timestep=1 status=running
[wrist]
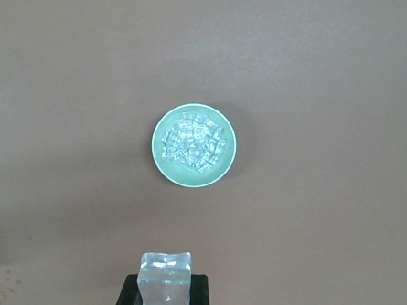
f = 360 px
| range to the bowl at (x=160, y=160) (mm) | 581 |
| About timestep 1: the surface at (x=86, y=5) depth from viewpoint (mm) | 573 |
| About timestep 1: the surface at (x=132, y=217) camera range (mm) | 632 |
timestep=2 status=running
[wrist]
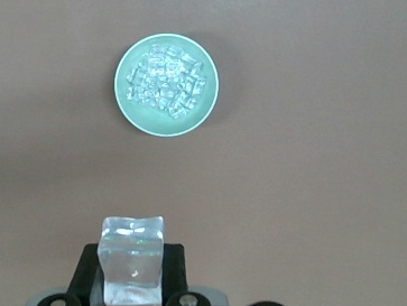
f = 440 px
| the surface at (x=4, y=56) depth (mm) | 573 |
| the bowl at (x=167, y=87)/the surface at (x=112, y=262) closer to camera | surface at (x=112, y=262) |
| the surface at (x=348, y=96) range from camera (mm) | 630 |
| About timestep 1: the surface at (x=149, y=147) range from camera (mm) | 612 |
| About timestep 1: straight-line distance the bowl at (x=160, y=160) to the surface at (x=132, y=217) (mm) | 128 |
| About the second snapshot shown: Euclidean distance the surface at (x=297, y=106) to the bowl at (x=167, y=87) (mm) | 189 |
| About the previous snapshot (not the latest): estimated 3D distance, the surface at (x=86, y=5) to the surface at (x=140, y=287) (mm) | 545 |
